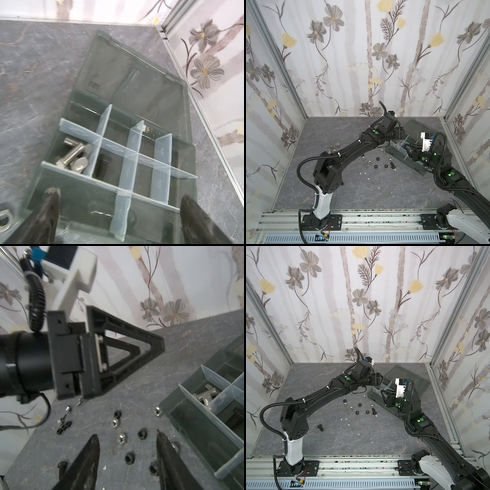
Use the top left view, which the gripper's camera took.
The distance from the fingertips to the black screw at pixel (104, 163) is 23.5 centimetres.
The gripper's remaining advance to be level with the smoky lid at pixel (133, 78) is 36.0 centimetres.
To be in line with the smoky lid at pixel (133, 78), the fingertips should slide 4.2 centimetres to the right.
